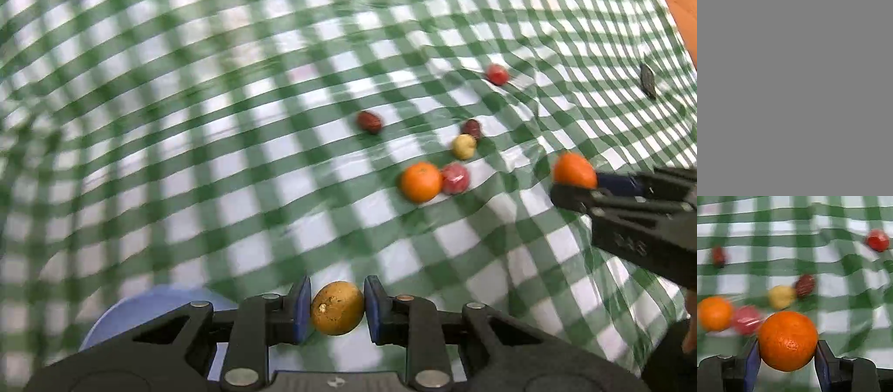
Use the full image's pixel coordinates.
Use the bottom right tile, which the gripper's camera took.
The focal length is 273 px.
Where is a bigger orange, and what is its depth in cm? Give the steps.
Location: (788, 340)
Endpoints: (787, 310), (787, 371)
Size in the image = 371 - 310 = 61 px
True size: about 3.3 cm
Depth = focal length * true size / size in the image = 273 * 3.3 / 61 = 14.8 cm
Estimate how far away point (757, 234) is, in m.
0.399
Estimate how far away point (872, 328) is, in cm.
26.7
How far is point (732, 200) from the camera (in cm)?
45.2
